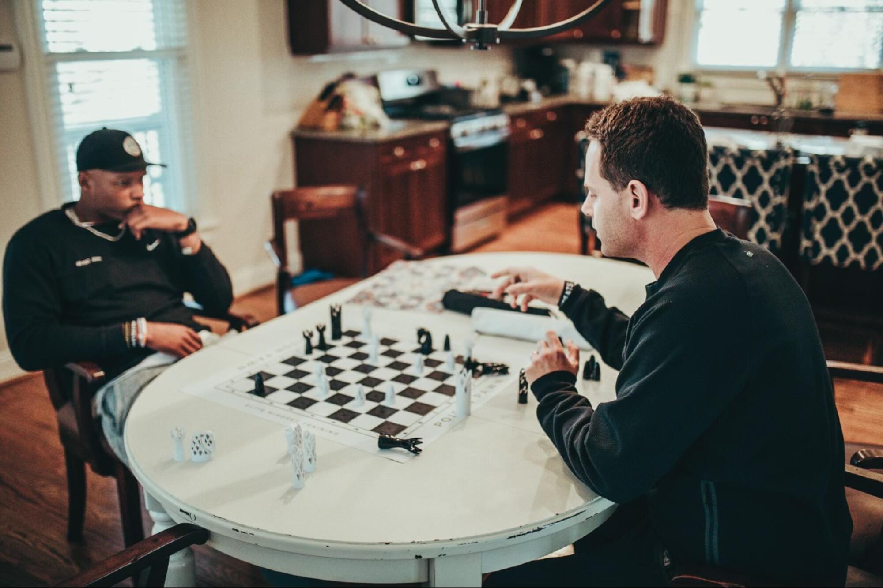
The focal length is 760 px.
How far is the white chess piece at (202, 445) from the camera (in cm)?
142.7
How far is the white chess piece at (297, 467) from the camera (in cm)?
134.4
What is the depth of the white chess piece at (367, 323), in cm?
208.0
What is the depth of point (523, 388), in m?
1.670
